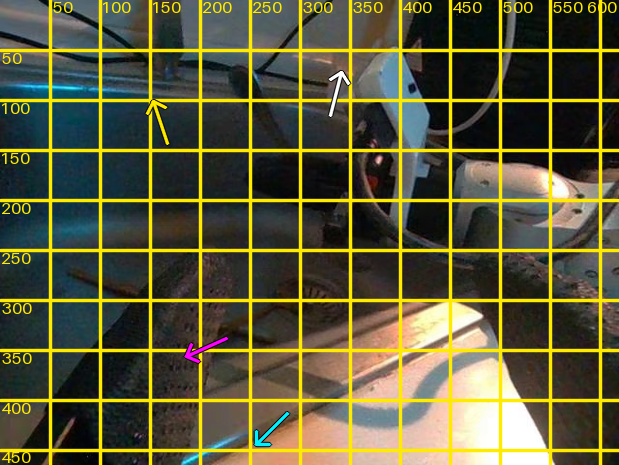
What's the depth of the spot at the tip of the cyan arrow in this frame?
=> ~12.6 centimeters
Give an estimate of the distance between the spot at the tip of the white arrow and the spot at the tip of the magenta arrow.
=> ~49.8 centimeters
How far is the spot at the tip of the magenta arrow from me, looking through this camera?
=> ~7.4 centimeters
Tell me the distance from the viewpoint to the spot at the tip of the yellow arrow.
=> ~40.3 centimeters
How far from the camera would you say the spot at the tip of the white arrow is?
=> ~50.4 centimeters
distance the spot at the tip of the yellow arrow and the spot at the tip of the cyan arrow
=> ~37.8 centimeters
